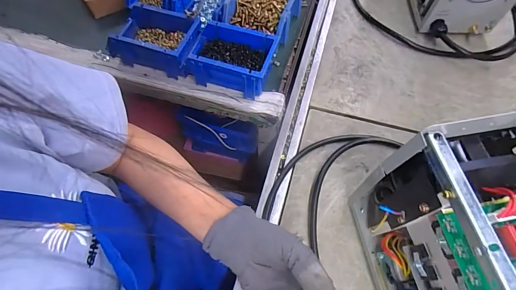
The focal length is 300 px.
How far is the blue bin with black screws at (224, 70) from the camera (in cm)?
54.8
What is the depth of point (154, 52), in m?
0.53
